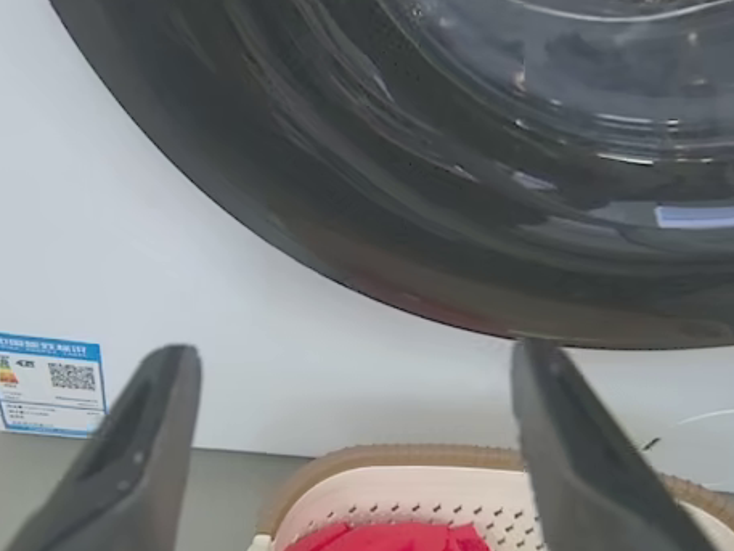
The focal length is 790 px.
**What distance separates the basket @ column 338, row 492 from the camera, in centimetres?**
That's 43.1 centimetres.

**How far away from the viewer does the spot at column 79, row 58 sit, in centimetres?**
Roughly 31.0 centimetres from the viewpoint.

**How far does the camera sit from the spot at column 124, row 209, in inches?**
The depth is 14.7 inches.

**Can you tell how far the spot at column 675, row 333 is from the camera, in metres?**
0.381 metres from the camera.

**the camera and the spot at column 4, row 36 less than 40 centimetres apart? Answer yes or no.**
yes

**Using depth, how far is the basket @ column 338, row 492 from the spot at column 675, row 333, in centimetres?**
They're about 19.4 centimetres apart.

